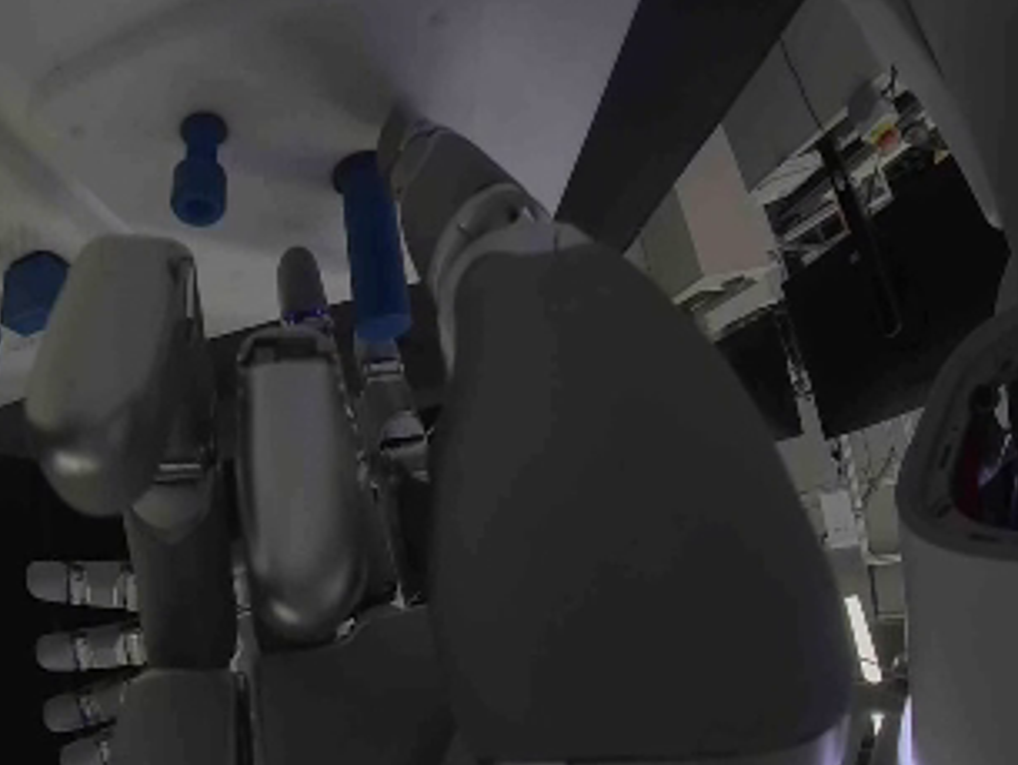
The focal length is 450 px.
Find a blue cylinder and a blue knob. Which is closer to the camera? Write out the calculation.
Blue cylinder: pixel (382, 312), depth ≈ 11.8 cm
Blue knob: pixel (198, 195), depth ≈ 8.8 cm
Comparison: 8.8 < 11.8
Closer: blue knob
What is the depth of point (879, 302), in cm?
69.3
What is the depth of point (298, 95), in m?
0.10
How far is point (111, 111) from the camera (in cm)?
8.0
